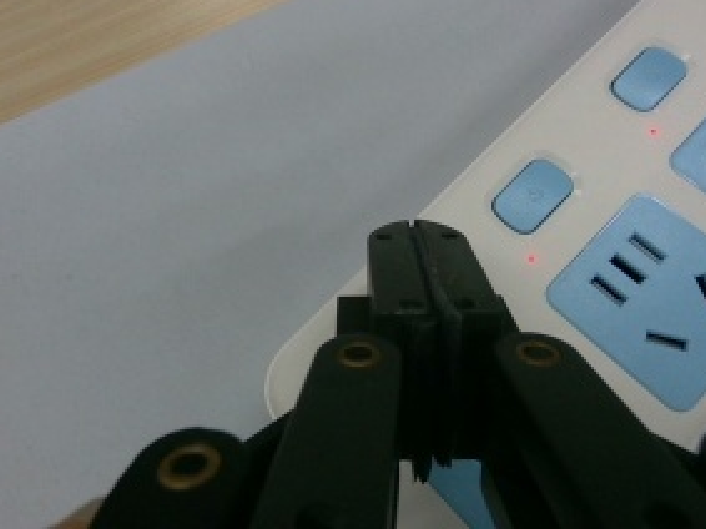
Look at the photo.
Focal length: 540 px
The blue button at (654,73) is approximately 1 cm in width.
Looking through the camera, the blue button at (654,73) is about 13 cm away.
